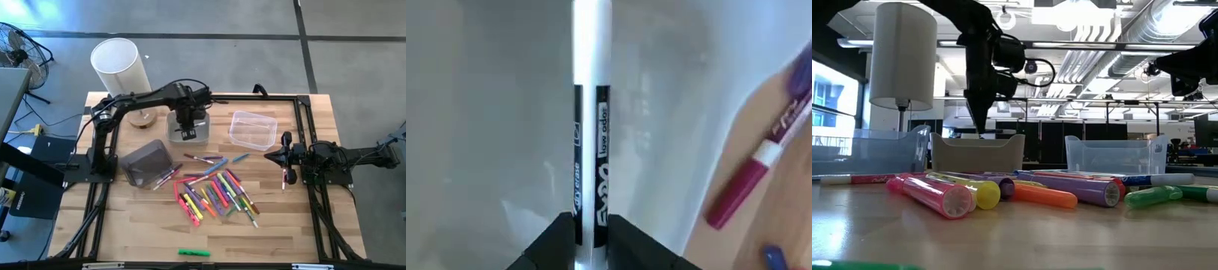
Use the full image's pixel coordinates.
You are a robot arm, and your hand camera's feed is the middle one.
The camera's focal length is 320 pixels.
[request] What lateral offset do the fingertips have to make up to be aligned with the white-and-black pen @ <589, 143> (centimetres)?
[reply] Estimate: 0.4 cm to the left.
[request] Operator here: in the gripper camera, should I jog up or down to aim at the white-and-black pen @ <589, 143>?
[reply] Needs to go up.
